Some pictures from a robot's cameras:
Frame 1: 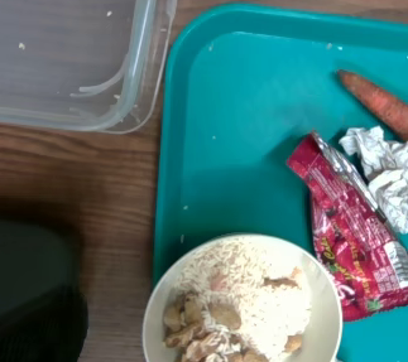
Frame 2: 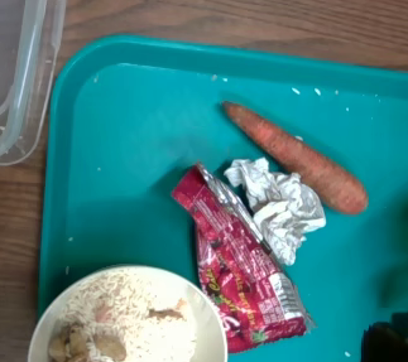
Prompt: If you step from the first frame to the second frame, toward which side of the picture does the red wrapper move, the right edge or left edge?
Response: left edge

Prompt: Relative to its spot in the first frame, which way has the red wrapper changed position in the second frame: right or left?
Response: left

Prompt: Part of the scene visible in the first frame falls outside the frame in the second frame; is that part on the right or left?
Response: left

